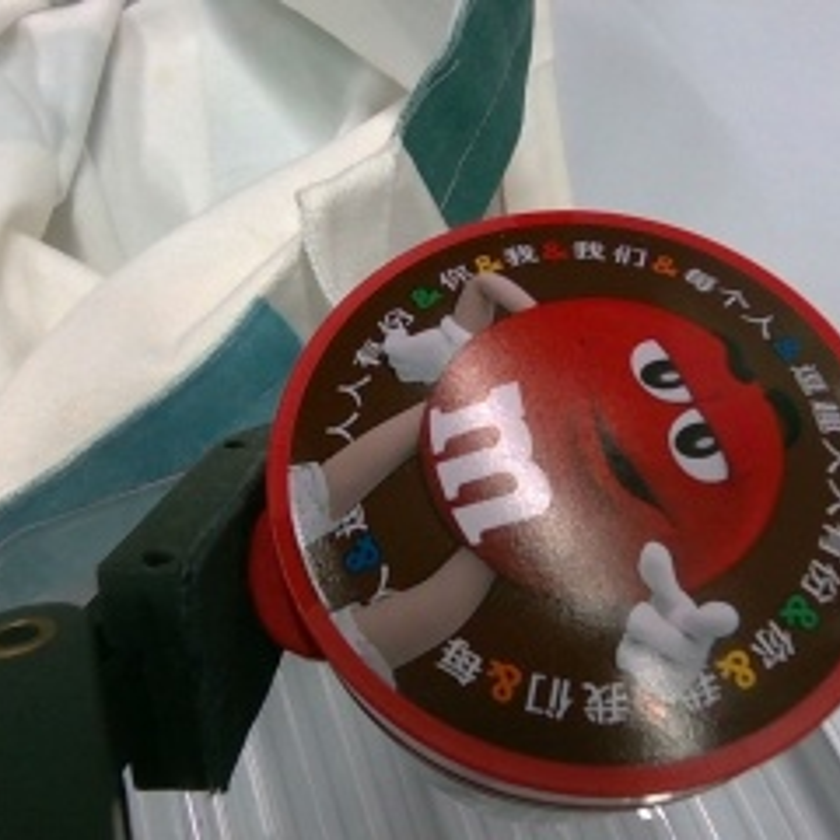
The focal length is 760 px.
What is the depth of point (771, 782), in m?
0.181
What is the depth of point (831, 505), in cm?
7.8
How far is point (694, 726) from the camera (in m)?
0.068
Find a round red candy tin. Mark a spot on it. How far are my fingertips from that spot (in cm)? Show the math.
Where the fingertips would meet: pixel (555, 478), depth ≈ 11.2 cm
Round red candy tin: pixel (593, 502), depth ≈ 7.7 cm
Ahead = object depth − fingertip depth = 7.7 − 11.2 = -3.5 cm
Right of the fingertips ≈ 0.1 cm
Down from the fingertips ≈ 0.0 cm
Total distance = √(ahead² + right² + down²) = √((-3.5)² + 0.1² + 0.0²) = 3.5 cm
